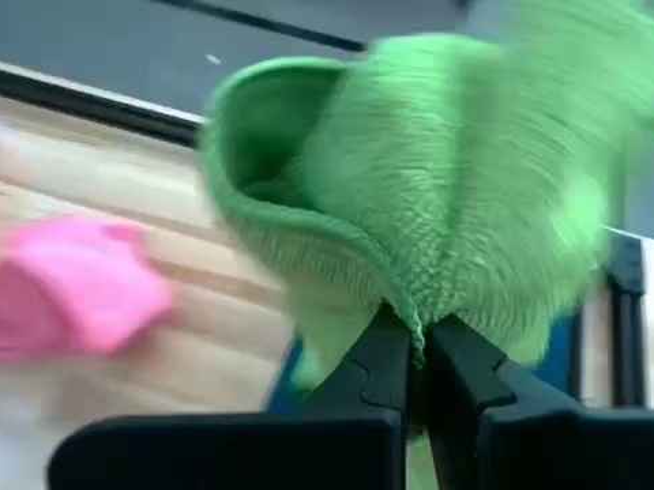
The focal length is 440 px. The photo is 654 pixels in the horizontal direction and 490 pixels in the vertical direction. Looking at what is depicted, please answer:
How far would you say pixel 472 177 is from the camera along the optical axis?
0.112 m

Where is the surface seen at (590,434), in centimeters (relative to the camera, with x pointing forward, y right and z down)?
(3.3, 2.1, 1.5)

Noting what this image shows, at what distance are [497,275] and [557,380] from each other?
10.05 inches

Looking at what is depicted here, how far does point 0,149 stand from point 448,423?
547 mm

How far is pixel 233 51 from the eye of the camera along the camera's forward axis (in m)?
1.837

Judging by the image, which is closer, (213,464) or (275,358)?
(213,464)

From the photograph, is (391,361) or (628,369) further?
(628,369)

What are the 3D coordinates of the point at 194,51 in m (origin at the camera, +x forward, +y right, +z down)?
(1.832, -0.525, -0.777)

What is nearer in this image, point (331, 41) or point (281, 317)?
point (281, 317)

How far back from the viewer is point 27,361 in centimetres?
37.4

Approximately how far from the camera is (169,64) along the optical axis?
178.8 cm

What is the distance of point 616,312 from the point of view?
1.242 ft

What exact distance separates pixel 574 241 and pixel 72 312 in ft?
1.056

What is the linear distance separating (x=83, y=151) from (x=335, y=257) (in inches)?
17.80

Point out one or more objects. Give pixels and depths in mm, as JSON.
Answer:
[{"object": "lime towel", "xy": [478, 217], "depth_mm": 108}]

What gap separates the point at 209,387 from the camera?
36.2 centimetres

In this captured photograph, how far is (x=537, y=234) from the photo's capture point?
11.1 cm

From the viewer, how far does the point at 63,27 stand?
1885 millimetres
